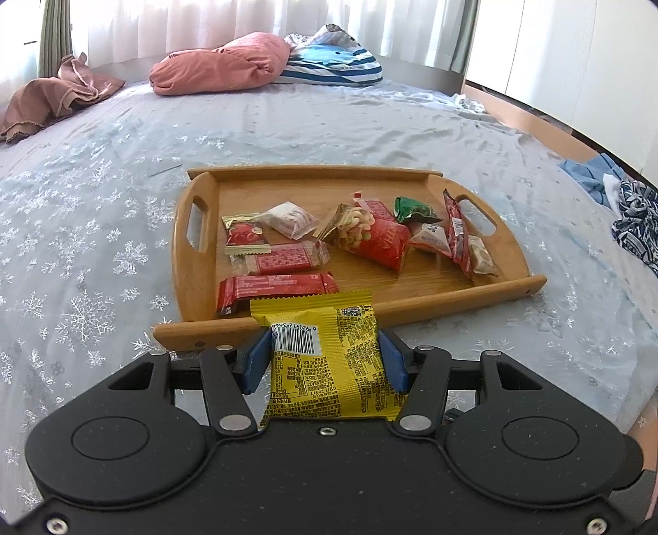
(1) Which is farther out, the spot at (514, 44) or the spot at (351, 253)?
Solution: spot at (514, 44)
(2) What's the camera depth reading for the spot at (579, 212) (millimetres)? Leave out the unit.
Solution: 498
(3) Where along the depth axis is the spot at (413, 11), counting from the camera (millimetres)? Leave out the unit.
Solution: 1226
